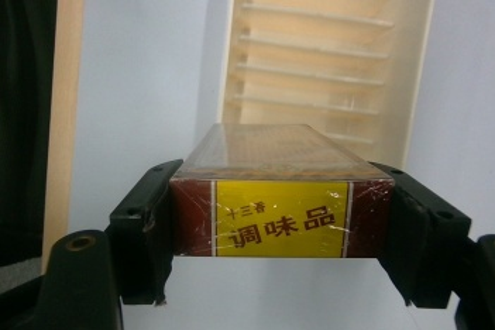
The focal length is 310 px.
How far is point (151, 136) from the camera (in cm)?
31.0
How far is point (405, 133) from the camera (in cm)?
22.8
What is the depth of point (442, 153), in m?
0.325
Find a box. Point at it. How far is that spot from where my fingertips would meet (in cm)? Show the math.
Where the fingertips would meet: pixel (266, 186), depth: about 11.2 cm
Box: pixel (278, 196), depth: about 7.9 cm
Ahead = object depth - fingertip depth = 7.9 - 11.2 = -3.3 cm
Right of the fingertips: about 0.1 cm
Down from the fingertips: about 0.1 cm
Straight-line distance = sqrt(ahead^2 + right^2 + down^2) = sqrt((-3.3)^2 + 0.1^2 + 0.1^2) = 3.3 cm
